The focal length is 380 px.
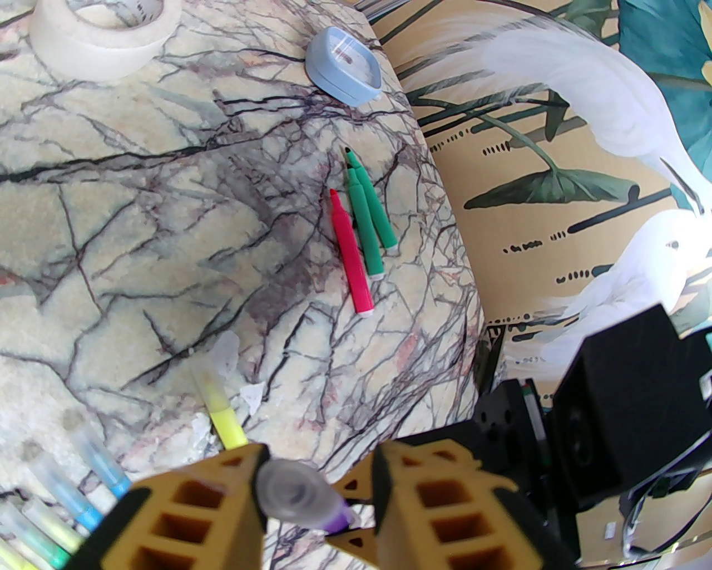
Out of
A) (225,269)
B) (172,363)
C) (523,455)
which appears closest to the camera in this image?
(523,455)

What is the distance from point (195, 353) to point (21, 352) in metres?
0.110

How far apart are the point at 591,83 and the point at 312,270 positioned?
586 mm

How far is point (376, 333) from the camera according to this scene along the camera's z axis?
14.49 inches

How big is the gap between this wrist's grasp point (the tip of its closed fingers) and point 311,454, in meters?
0.202

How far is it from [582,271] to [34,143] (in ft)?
2.582

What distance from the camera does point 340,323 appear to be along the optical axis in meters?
0.326

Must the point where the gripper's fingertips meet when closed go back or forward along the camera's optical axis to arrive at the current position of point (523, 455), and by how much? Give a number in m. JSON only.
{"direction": "forward", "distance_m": 0.025}

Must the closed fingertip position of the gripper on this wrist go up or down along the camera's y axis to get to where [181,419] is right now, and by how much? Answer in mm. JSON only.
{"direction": "down", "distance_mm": 42}

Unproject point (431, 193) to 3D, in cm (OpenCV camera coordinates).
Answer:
(17.0, -12.4, 55.6)

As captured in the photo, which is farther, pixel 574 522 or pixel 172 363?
pixel 172 363

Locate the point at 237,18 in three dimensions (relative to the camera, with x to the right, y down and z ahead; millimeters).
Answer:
(-86, -256, 298)

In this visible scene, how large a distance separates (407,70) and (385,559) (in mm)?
723

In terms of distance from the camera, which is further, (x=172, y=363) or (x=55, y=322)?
(x=172, y=363)

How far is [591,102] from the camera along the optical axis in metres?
0.451

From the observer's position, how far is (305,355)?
287mm

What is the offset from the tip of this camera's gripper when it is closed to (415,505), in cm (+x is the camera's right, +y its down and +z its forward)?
(2.3, -0.2, -3.3)

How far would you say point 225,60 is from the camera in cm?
27.7

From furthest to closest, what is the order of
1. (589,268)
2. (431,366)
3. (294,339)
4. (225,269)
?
(589,268), (431,366), (294,339), (225,269)

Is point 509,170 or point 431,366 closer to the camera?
point 431,366

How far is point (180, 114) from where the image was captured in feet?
0.774

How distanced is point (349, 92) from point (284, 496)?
390mm

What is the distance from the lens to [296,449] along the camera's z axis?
25.9 centimetres

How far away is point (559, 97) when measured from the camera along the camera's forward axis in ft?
1.581

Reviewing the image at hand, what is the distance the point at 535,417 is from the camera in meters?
0.127

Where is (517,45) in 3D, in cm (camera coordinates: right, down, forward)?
(34.1, -40.0, 48.3)

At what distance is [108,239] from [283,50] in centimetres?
28.1
